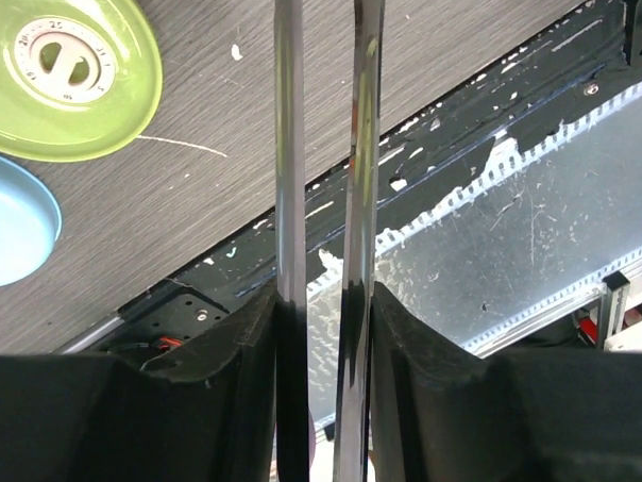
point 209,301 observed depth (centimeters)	39.7
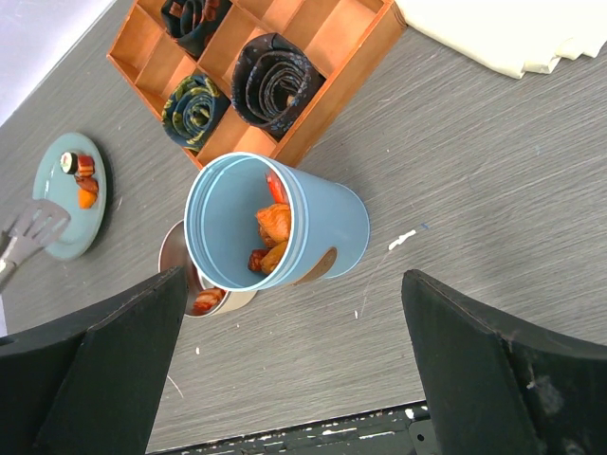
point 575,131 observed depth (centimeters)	30.3
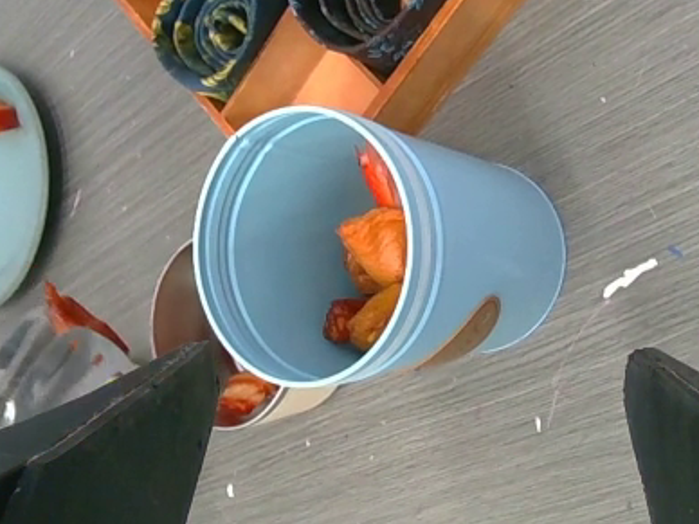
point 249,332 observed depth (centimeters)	29.7
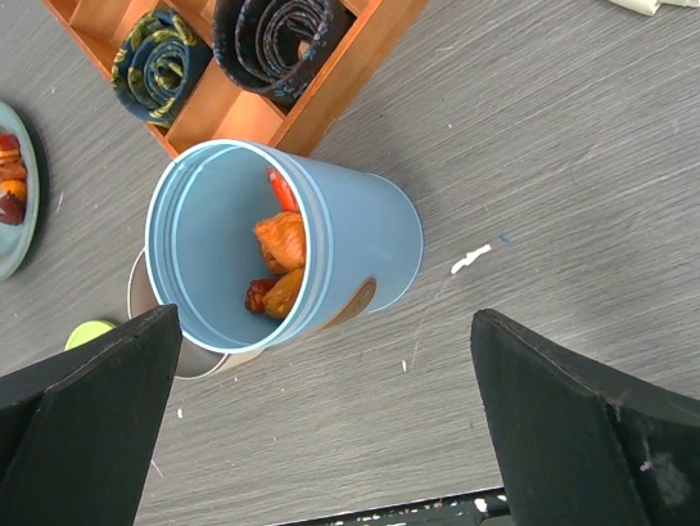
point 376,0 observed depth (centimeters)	31.4
